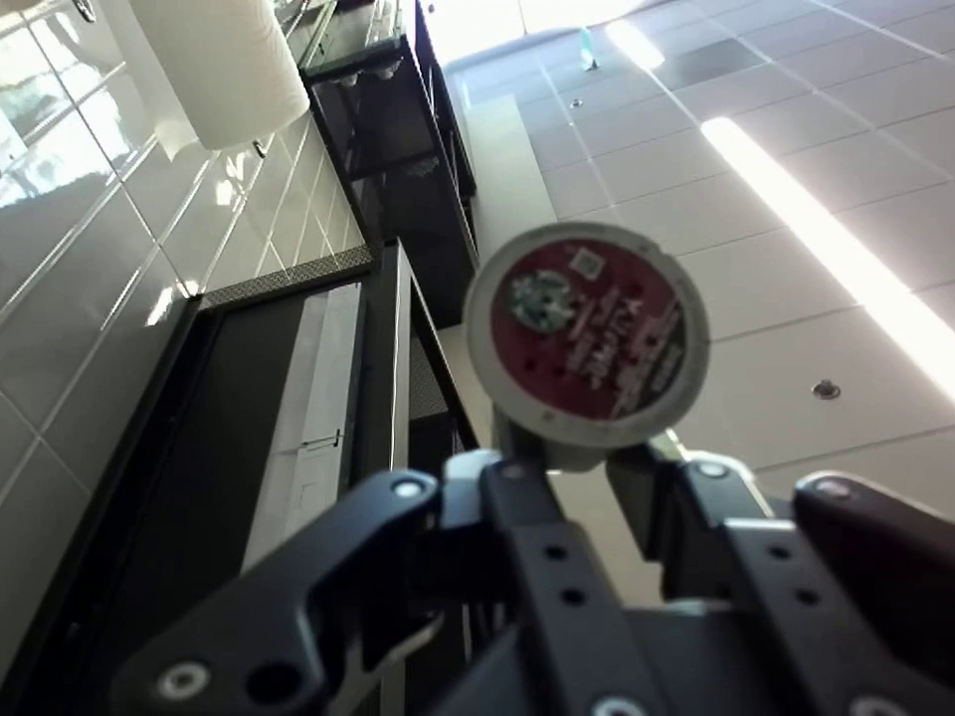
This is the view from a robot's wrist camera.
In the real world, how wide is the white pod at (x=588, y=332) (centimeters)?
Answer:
About 4.6 centimeters
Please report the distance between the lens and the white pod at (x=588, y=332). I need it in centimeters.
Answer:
About 13.7 centimeters
